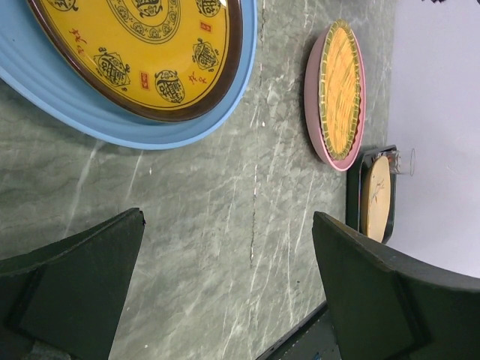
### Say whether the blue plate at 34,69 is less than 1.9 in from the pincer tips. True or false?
false

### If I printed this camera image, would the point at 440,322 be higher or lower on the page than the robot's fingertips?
lower

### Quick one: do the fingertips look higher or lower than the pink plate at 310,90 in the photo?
lower

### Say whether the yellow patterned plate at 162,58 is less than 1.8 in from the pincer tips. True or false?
false

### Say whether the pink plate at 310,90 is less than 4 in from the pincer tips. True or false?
false

